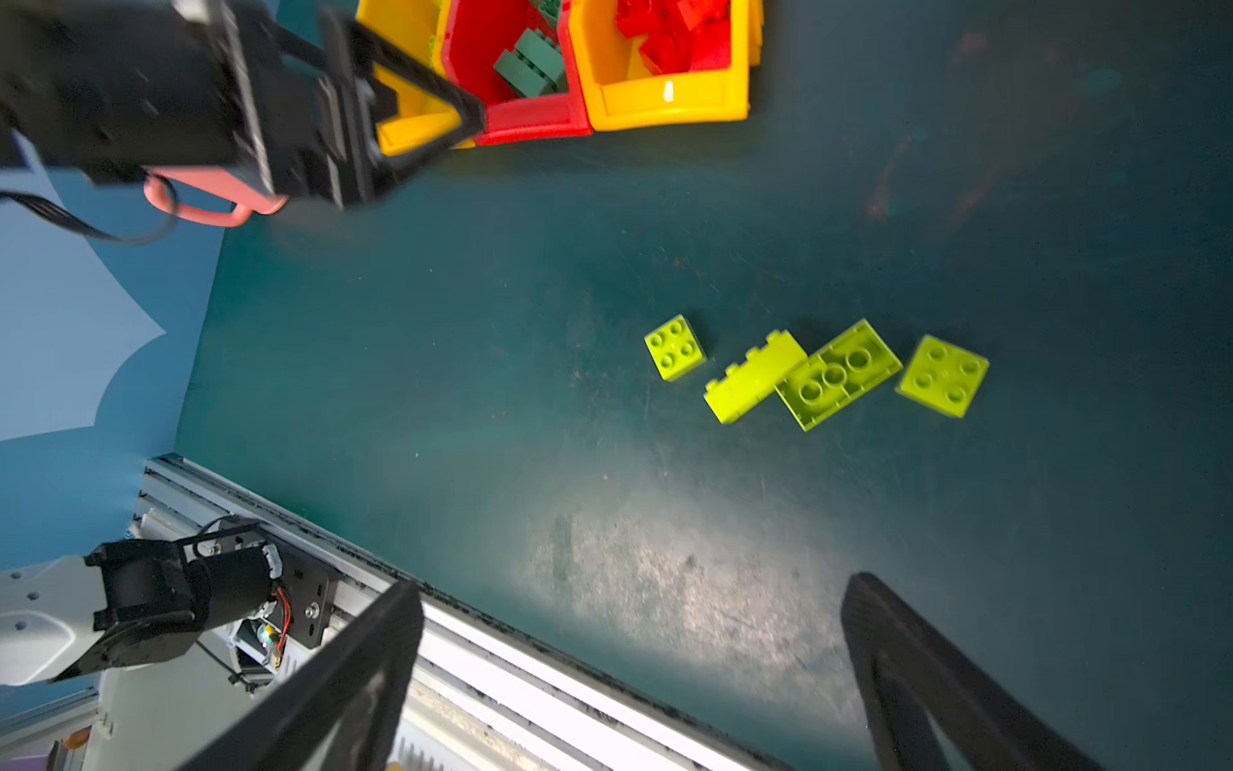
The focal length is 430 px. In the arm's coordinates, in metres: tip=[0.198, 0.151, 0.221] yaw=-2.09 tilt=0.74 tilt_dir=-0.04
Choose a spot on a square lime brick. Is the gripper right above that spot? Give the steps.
Square lime brick: at (944, 376)
Spot straight below the gripper: (748, 511)
Gap right in the image ≈ 0.111 m
Gap up in the image ≈ 0.075 m
Image right, in the arm's axes = (cos(yaw), sin(yaw)) = (cos(-2.09), sin(-2.09)) = (-0.496, -0.868)
Image up, in the arm's axes = (-sin(yaw), cos(yaw)) = (0.868, -0.496)
Move = gap right × image right + gap up × image up = 0.111 × (-0.496, -0.868) + 0.075 × (0.868, -0.496) = (0.010, -0.134) m
New position = tip + move = (0.198, 0.151) + (0.010, -0.134) = (0.208, 0.017) m
Distance to move = √(0.010² + (-0.134)²) = 0.134 m
Lined up (within 0.02 m)? 0.134 ≥ 0.02, so no
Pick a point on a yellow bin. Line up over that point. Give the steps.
Yellow bin: at (631, 100)
Spot straight below the gripper: (748, 511)
Gap right in the image ≈ -0.064 m
Gap up in the image ≈ 0.272 m
Image right, in the arm's axes = (cos(yaw), sin(yaw)) = (cos(-2.09), sin(-2.09)) = (-0.496, -0.868)
Image up, in the arm's axes = (-sin(yaw), cos(yaw)) = (0.868, -0.496)
Move = gap right × image right + gap up × image up = -0.064 × (-0.496, -0.868) + 0.272 × (0.868, -0.496) = (0.268, -0.079) m
New position = tip + move = (0.198, 0.151) + (0.268, -0.079) = (0.466, 0.072) m
Distance to move = √(0.268² + (-0.079)²) = 0.279 m
Lined up before the move (within 0.02 m)? 0.279 ≥ 0.02, so no
